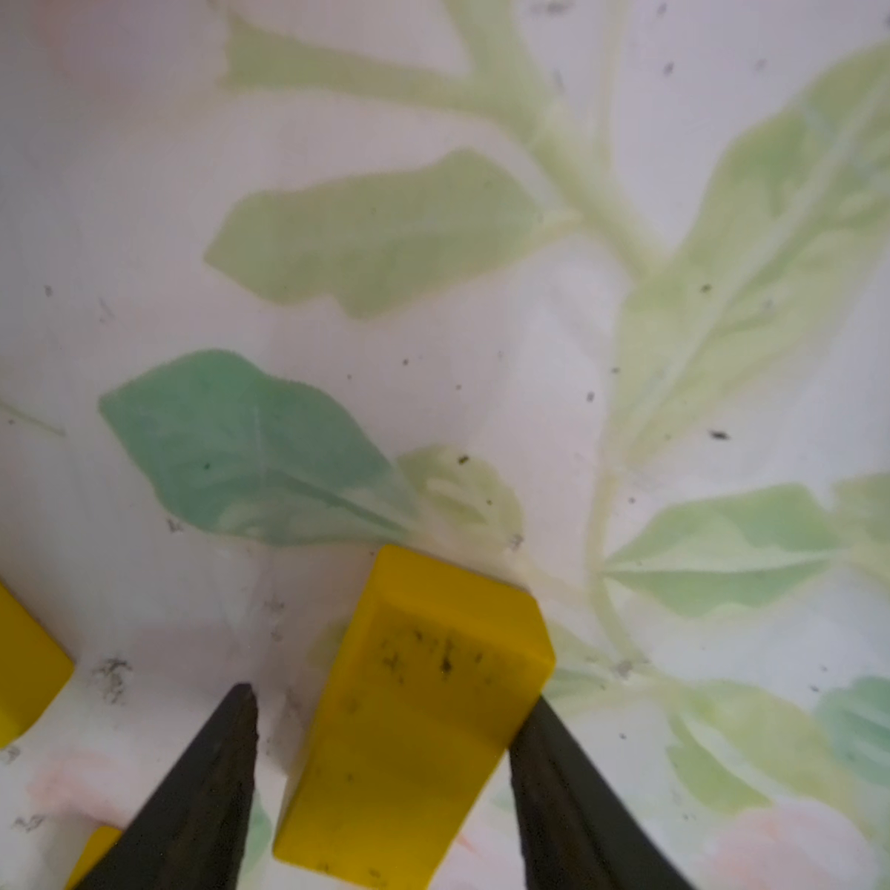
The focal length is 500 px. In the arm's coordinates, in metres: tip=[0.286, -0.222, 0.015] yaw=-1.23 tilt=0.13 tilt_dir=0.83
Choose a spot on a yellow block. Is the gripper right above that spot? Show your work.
Yellow block: at (416, 739)
Going straight down, the gripper lands at: (387, 712)
Error right in the image ≈ 0.006 m
Error up in the image ≈ 0.007 m, ignoring height (the point only appears below the landing spot because of the viewpoint)
Image right, in the arm's axes = (cos(yaw), sin(yaw)) = (cos(-1.23), sin(-1.23)) = (0.334, -0.942)
Image up, in the arm's axes = (-sin(yaw), cos(yaw)) = (0.942, 0.334)
Move = error right × image right + error up × image up = 0.006 × (0.334, -0.942) + 0.007 × (0.942, 0.334) = (0.009, -0.003) m
Goal = tip + move = (0.286, -0.222) + (0.009, -0.003) = (0.295, -0.225) m
Length of the move = √(0.009² + (-0.003)²) = 0.009 m
Lined up (within 0.02 m)? 0.009 < 0.02, so yes
